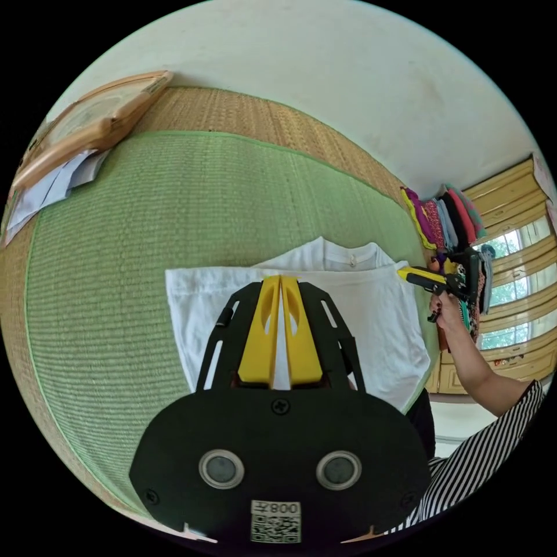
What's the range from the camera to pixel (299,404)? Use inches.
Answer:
1.9in
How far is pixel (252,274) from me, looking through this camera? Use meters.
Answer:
0.234m
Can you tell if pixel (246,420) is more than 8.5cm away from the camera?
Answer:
No
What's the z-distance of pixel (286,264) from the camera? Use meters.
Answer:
0.266m
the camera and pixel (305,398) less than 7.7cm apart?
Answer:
Yes
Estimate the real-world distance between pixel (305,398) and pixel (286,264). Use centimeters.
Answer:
22.8cm
